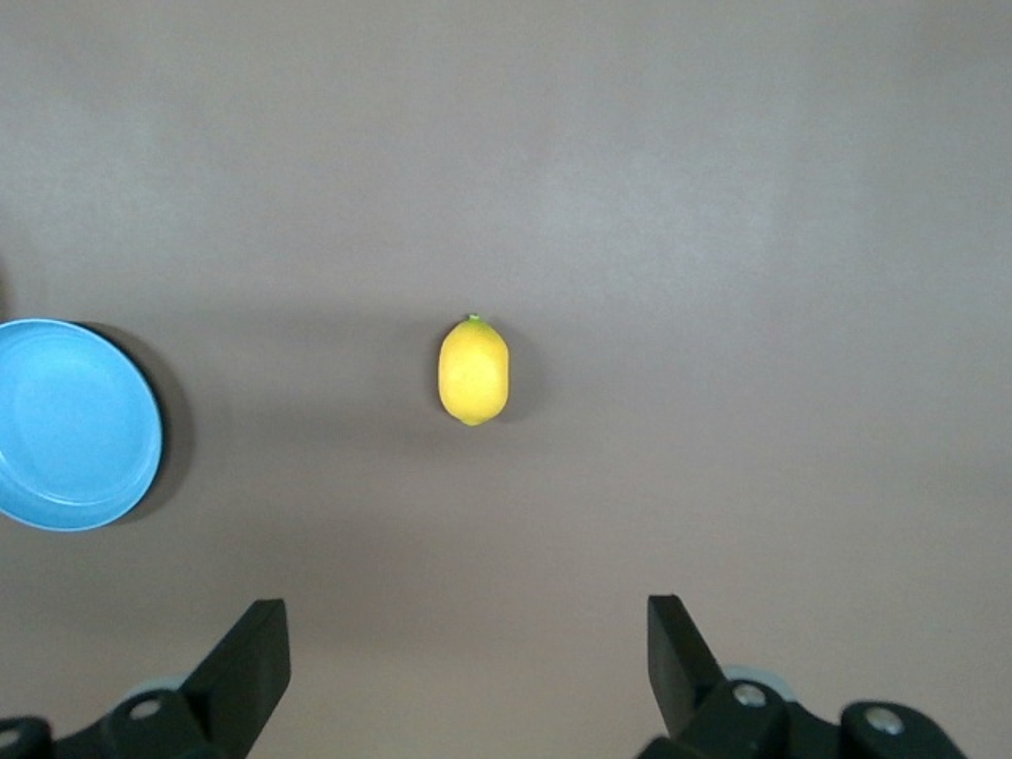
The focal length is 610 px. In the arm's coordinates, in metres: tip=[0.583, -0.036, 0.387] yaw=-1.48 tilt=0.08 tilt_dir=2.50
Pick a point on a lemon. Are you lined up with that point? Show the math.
Lemon: at (472, 354)
Going straight down, the gripper lands at: (516, 372)
Gap right in the picture ≈ -0.033 m
Gap up in the picture ≈ 0.024 m
Picture right, in the arm's axes = (cos(yaw), sin(yaw)) = (cos(-1.48), sin(-1.48)) = (0.091, -0.996)
Picture up, in the arm's axes = (-sin(yaw), cos(yaw)) = (0.996, 0.091)
Move = gap right × picture right + gap up × picture up = -0.033 × (0.091, -0.996) + 0.024 × (0.996, 0.091) = (0.021, 0.035) m
Target = tip + move = (0.583, -0.036) + (0.021, 0.035) = (0.604, -0.001) m
Distance to move = √(0.021² + 0.035²) = 0.041 m
Lined up (within 0.02 m)? 0.041 ≥ 0.02, so no
